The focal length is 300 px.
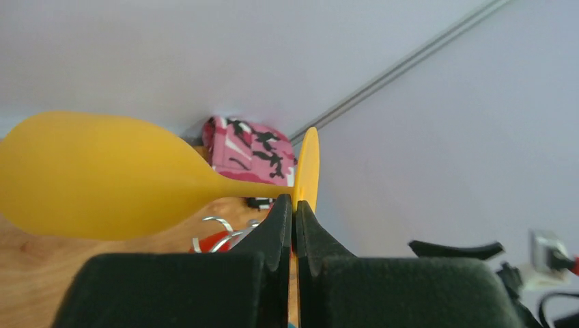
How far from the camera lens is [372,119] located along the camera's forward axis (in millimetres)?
873

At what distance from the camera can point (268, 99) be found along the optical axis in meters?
0.70

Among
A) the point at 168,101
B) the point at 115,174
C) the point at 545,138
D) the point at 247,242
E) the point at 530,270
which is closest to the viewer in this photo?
the point at 247,242

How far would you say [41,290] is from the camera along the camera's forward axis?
13.86 inches

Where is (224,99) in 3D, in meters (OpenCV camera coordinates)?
(-0.146, -0.141, 0.616)

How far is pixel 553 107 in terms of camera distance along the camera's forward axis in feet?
2.14

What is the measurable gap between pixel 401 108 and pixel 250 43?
506 millimetres

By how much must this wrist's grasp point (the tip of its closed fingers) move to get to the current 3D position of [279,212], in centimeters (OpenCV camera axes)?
(-0.5, 0.0, -3.1)

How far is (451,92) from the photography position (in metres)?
0.76

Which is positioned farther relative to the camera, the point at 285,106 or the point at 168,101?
the point at 285,106

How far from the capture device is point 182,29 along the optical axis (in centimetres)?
40.4

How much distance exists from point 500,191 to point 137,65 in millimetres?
814

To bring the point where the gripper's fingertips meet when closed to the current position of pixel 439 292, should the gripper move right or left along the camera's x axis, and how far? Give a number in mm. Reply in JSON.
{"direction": "right", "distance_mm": 16}

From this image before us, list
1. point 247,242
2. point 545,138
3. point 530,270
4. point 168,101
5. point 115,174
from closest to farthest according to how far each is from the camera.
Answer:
point 247,242
point 115,174
point 530,270
point 168,101
point 545,138

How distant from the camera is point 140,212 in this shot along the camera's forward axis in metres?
0.12

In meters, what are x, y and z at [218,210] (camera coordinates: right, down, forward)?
(-0.162, 0.093, 0.629)

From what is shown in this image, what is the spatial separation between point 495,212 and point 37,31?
91.4 centimetres

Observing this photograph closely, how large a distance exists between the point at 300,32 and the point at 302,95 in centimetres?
23.6

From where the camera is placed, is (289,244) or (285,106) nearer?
(289,244)

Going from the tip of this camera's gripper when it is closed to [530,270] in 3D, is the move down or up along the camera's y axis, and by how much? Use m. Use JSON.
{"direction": "down", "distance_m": 0.103}

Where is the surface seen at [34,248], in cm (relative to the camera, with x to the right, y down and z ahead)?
(-32.7, 10.2, 36.6)

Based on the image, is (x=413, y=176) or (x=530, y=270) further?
(x=413, y=176)

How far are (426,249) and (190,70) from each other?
470 mm

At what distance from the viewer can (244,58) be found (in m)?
0.52

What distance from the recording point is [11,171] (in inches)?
4.37

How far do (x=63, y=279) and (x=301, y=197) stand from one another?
0.40 metres

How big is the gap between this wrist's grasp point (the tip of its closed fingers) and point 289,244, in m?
0.06
